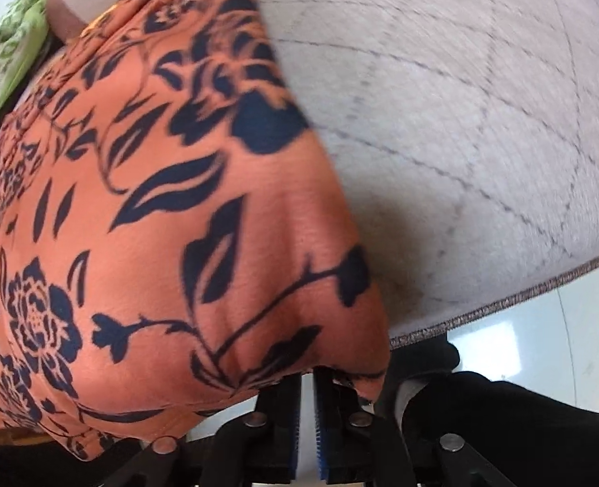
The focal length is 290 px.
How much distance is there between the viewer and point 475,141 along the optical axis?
2.84 inches

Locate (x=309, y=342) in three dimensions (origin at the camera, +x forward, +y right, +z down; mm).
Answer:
(84, 3, 29)

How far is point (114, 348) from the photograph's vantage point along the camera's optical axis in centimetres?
9.0

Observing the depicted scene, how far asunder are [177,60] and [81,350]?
4.93 inches

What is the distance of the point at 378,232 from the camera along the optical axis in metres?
0.079

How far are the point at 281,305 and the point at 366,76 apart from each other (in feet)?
0.251

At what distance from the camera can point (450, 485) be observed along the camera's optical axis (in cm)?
4.1

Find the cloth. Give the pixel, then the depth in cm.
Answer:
[165,243], 8.4 cm

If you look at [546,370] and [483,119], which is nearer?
[483,119]

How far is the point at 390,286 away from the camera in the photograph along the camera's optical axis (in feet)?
0.265

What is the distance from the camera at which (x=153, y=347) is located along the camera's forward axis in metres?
0.087

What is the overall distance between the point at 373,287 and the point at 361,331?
0.045 ft

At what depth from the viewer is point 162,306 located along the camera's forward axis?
0.085 m

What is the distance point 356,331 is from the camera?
0.080 m

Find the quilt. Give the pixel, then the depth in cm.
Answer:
(512, 128), 6.9 cm

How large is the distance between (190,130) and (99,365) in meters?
0.098

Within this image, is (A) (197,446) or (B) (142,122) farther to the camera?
(B) (142,122)

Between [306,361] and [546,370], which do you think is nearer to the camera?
[306,361]

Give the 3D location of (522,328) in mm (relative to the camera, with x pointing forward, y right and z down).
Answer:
(572, 577, 196)
